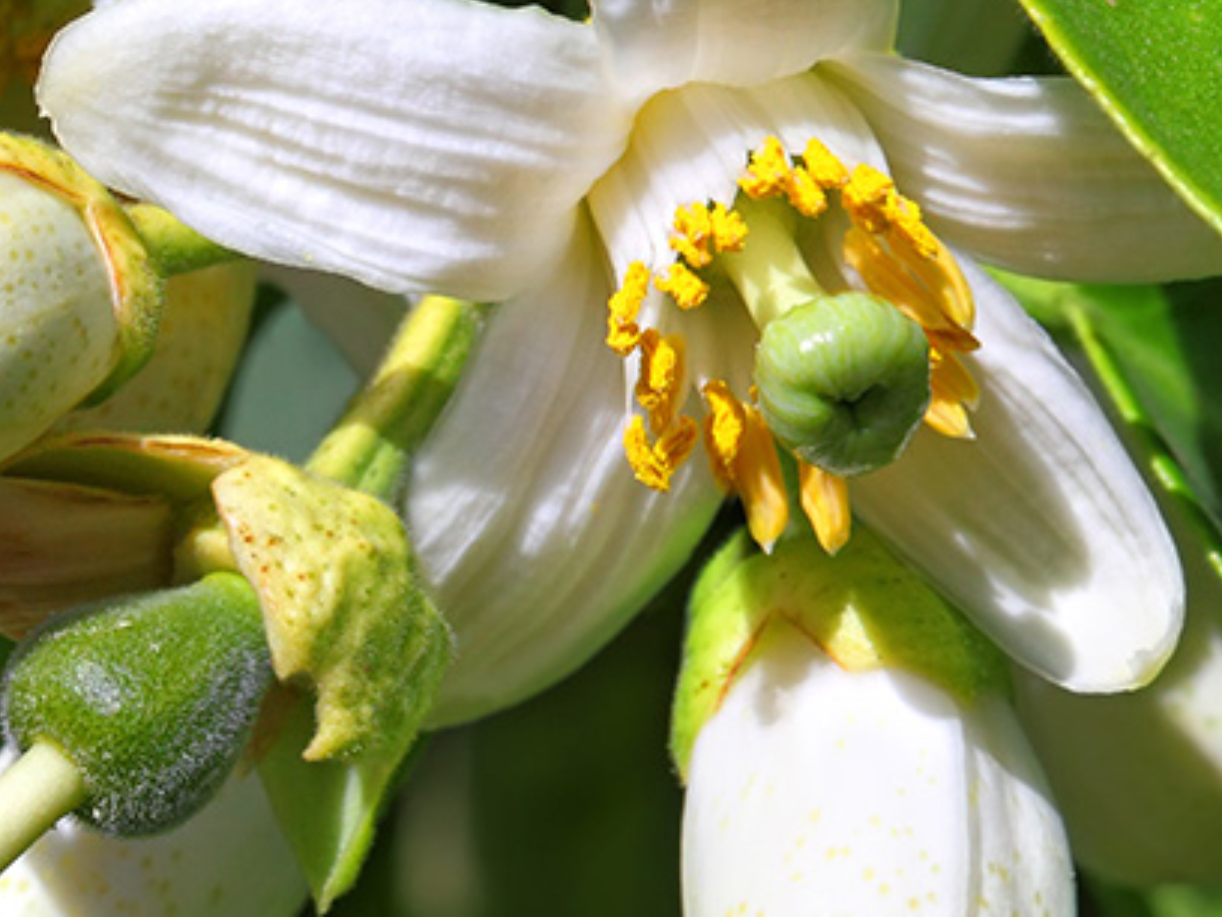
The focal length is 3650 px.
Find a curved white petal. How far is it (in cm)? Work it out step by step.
Pixel: (342, 124)
Edge pixels: (43, 76), (612, 160)
Size in pixels = √((612 - 43)² + (160 - 76)²) = 575 px
Physical size ≈ 2.2 cm
Depth = focal length × physical size / size in pixels = 3650 × 2.2 / 575 = 14.0 cm
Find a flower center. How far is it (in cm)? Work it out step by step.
Pixel: (804, 343)
Edge pixels: (723, 483), (891, 181)
Size in pixels = √((891 - 723)² + (483 - 181)²) = 346 px
Physical size ≈ 1.4 cm
Depth = focal length × physical size / size in pixels = 3650 × 1.4 / 346 = 14.8 cm
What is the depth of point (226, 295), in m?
0.163
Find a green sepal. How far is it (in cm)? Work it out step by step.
Pixel: (828, 615)
Edge pixels: (687, 630), (974, 627)
Size in pixels = √((974 - 687)² + (630 - 627)²) = 287 px
Physical size ≈ 1.2 cm
Depth = focal length × physical size / size in pixels = 3650 × 1.2 / 287 = 15.3 cm
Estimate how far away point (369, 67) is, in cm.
13.8
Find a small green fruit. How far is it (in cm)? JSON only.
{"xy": [145, 696], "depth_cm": 13.4}
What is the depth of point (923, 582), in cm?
15.3
